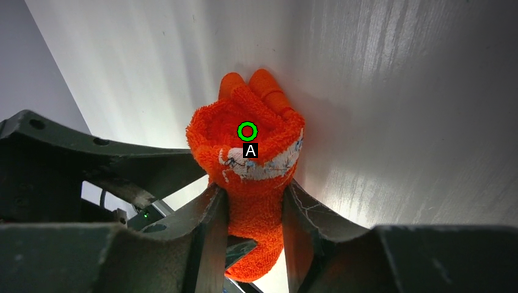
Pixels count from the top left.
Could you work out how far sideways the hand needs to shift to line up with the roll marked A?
left by 3 millimetres
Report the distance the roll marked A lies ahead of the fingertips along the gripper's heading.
8 millimetres
